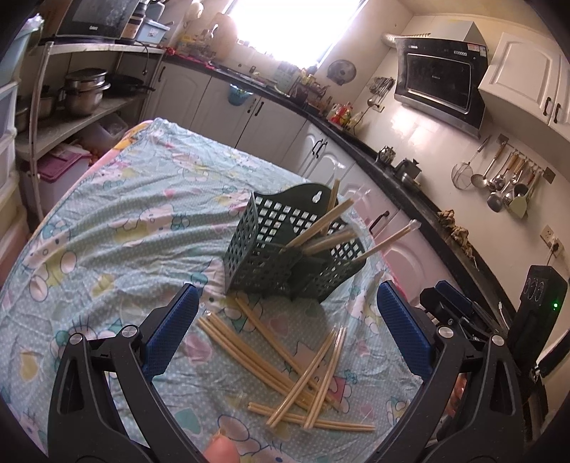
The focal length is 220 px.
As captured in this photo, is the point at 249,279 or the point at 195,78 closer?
the point at 249,279

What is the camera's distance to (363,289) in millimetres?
434

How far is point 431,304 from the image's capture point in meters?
0.147

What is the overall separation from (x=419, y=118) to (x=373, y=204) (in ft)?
3.460

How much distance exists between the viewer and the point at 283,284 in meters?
0.300

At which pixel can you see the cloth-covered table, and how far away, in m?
(118, 220), 0.250 m

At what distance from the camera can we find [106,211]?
0.245 meters

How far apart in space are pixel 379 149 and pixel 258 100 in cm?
102.3

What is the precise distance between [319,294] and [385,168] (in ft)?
4.016

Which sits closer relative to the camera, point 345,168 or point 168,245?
point 168,245

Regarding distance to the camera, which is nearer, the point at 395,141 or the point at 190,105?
the point at 190,105

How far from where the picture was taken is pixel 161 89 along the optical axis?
1.176 m

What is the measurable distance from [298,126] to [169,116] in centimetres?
102.4

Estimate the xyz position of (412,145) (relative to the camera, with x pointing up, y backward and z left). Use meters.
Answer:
(0.587, -1.304, -0.911)

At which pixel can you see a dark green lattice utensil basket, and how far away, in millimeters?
[283, 252], 251 millimeters

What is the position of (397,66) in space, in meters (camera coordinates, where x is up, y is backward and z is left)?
(1.589, -1.526, -1.117)

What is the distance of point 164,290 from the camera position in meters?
0.225

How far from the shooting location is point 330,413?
7.92 inches

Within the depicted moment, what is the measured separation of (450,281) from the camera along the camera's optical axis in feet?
1.575
